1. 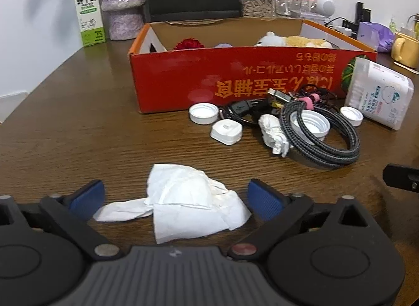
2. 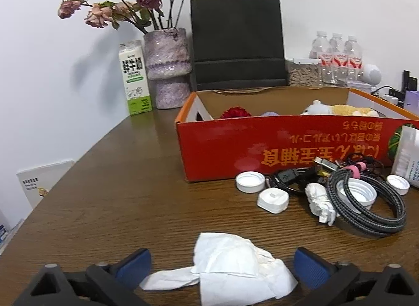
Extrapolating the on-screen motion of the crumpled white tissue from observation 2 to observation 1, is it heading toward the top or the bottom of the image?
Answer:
The top
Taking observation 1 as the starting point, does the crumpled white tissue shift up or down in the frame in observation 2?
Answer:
Down
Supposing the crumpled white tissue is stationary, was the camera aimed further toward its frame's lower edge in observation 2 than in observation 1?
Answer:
No
